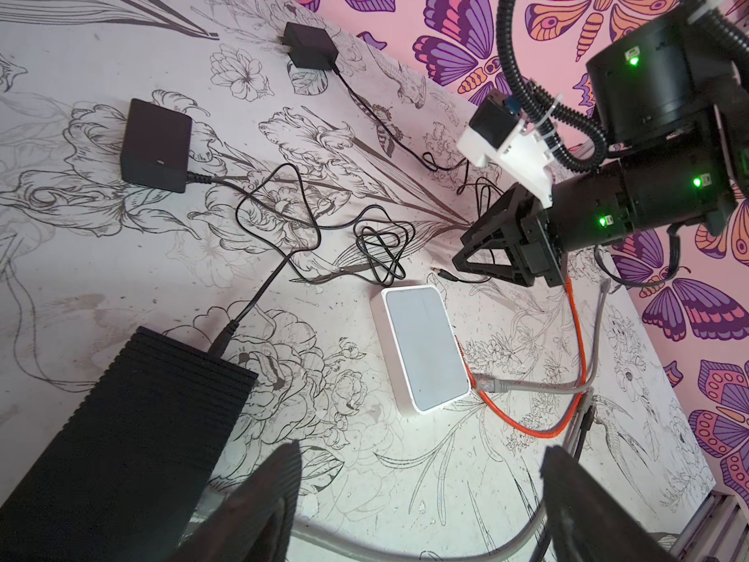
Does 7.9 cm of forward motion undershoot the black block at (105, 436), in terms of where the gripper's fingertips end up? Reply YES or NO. NO
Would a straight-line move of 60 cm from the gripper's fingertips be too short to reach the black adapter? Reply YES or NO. NO
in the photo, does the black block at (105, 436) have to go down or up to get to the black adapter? up
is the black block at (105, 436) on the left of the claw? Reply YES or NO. YES
